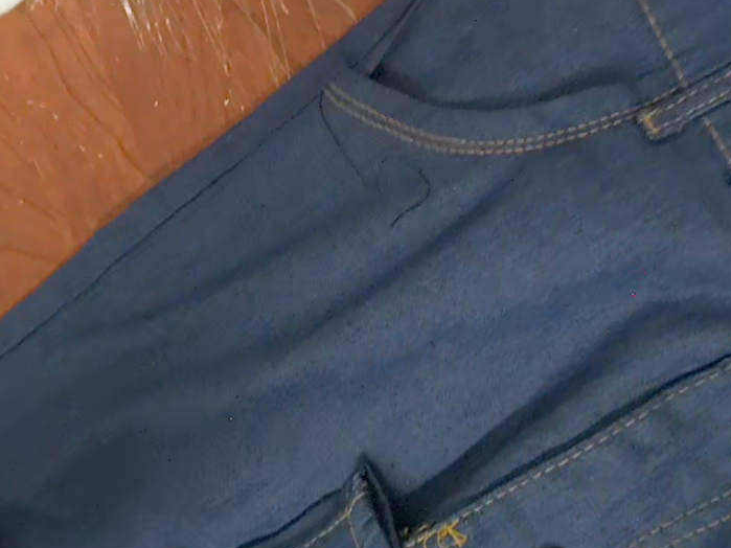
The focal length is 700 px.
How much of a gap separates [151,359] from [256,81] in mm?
137

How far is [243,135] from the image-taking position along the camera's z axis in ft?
1.077

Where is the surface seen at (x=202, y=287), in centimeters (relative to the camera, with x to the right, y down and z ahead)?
(-7.8, 0.4, 34.0)

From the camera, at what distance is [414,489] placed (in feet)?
0.988

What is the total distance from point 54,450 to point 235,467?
4.36 inches

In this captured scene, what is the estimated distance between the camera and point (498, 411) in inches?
11.21

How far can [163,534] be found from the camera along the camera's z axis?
0.353m

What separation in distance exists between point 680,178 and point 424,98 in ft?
0.348

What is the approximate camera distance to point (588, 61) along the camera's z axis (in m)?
0.270

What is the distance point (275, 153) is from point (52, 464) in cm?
19.6

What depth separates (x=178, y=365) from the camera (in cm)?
34.7

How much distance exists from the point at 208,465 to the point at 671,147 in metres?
0.241

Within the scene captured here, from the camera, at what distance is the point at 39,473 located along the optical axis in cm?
38.4

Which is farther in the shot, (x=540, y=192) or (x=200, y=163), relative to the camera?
(x=200, y=163)

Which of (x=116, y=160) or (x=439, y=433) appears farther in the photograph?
(x=116, y=160)

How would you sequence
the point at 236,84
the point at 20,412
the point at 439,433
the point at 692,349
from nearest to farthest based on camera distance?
the point at 692,349 → the point at 439,433 → the point at 236,84 → the point at 20,412

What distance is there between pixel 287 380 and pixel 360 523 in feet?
0.211

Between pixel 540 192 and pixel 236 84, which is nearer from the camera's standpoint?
pixel 540 192

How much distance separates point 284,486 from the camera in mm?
325

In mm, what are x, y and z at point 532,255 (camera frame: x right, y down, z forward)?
(65, -8, 277)

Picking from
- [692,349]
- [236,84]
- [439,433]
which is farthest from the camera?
[236,84]

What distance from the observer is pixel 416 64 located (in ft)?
0.971

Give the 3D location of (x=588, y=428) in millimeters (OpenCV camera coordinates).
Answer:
(84, 53, 272)
